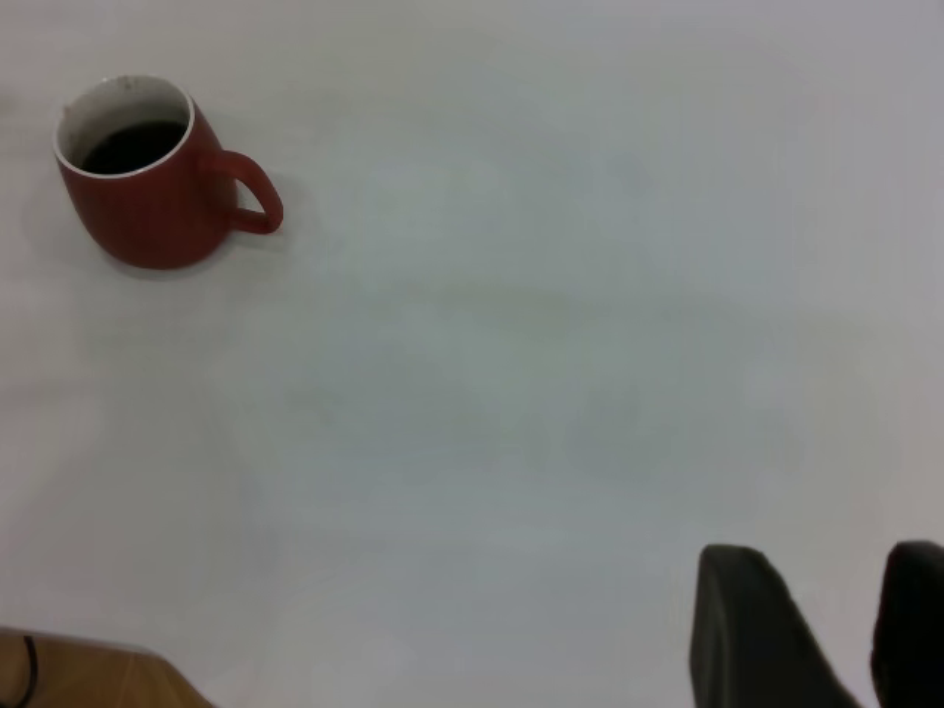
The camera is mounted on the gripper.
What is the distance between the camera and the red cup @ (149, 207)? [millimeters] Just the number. 521
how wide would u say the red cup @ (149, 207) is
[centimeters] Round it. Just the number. 9
